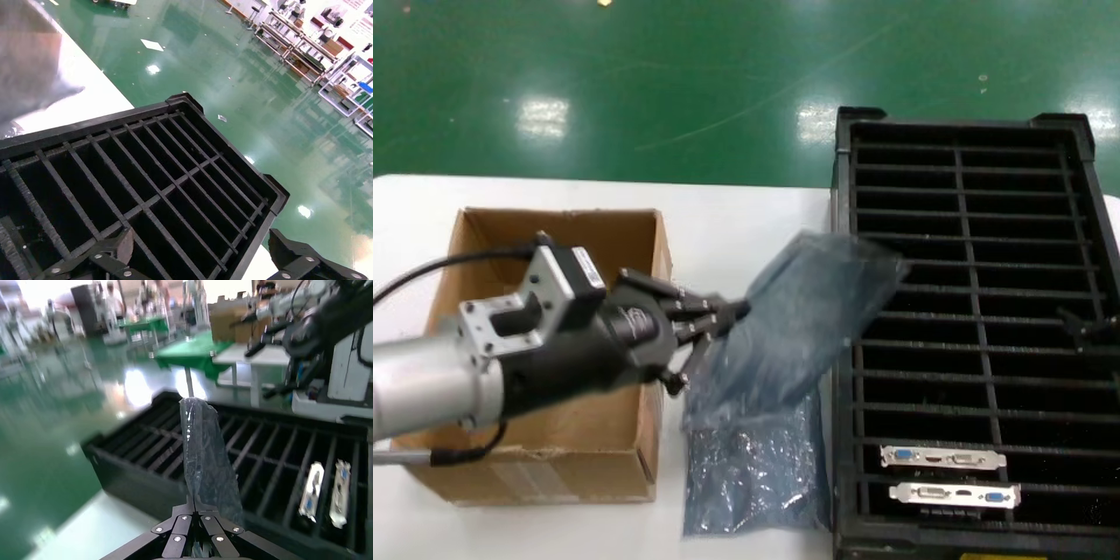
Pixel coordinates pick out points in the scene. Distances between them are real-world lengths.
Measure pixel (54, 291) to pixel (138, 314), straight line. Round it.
3.4 m
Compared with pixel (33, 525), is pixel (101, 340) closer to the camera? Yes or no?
no
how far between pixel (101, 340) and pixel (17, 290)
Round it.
2.5 m
